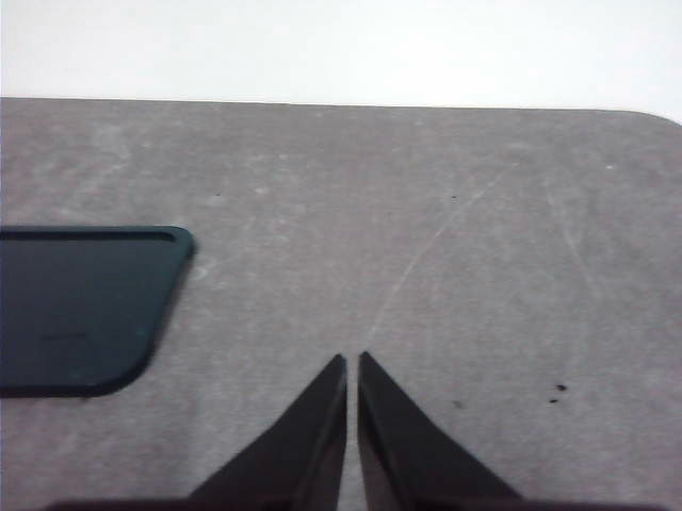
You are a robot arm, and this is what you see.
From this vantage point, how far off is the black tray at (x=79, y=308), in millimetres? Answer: Depth: 305 millimetres.
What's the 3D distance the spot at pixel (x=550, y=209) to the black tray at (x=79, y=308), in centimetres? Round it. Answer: They're about 39 centimetres apart.
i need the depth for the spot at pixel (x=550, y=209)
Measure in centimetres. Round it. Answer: Approximately 45 centimetres.
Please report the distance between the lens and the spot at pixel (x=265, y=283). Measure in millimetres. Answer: Depth: 339 millimetres.
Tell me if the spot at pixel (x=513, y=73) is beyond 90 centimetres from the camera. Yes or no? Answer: No
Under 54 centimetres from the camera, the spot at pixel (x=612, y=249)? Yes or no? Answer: Yes
